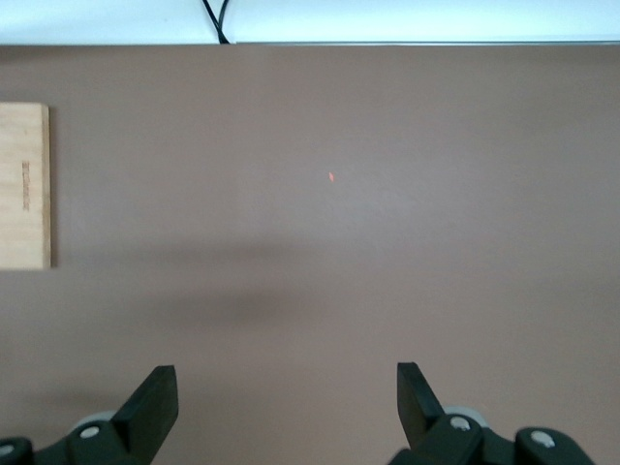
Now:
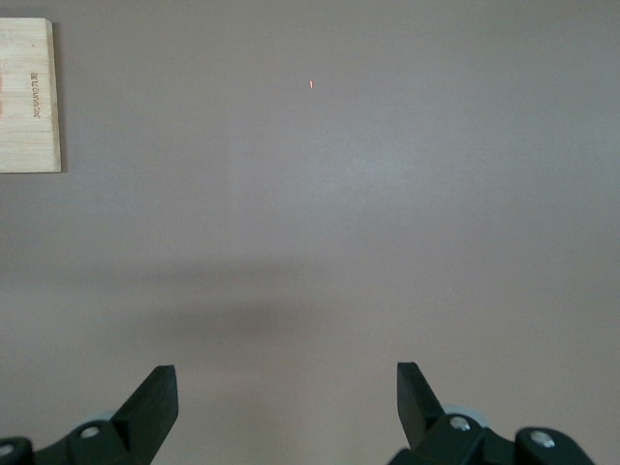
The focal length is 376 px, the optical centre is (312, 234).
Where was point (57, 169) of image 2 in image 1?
[46, 264]
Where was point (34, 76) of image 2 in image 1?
[25, 165]
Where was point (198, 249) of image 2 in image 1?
[201, 357]
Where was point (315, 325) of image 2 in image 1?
[331, 443]
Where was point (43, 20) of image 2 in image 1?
[38, 105]
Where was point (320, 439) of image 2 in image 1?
out of view
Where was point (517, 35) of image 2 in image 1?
[560, 126]
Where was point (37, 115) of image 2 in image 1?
[26, 208]
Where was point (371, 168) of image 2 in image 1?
[397, 270]
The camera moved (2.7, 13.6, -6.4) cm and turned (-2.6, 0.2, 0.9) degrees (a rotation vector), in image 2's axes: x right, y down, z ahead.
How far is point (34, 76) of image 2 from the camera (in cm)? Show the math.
Same point in image 1: (25, 165)
Lens distortion: small
Without the rotation = (25, 165) rotated by (2.6, -0.2, -0.9) degrees = (19, 152)
Parallax in y = 152 - 76 = 76 px
Pixels from centre = 152 - 234 = -82 px
Depth = (focal length * move down - pixels from centre * move ahead) / parallax = (376 * 13.6 - (-82) * (-6.4)) / 76 = (5113.6 - 524.8) / 76 = 4588.8 / 76 = 60.4 cm
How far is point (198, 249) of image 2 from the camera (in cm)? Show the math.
Same point in image 1: (201, 357)
Lens distortion: small
Without the rotation = (201, 357) rotated by (2.6, -0.2, -0.9) degrees = (203, 340)
Parallax in y = 340 - 249 = 91 px
Pixels from centre = 340 - 234 = 106 px
Depth = (focal length * move down - pixels from centre * move ahead) / parallax = (376 * 13.6 - 106 * (-6.4)) / 91 = (5113.6 - (-678.4)) / 91 = 5792 / 91 = 63.6 cm
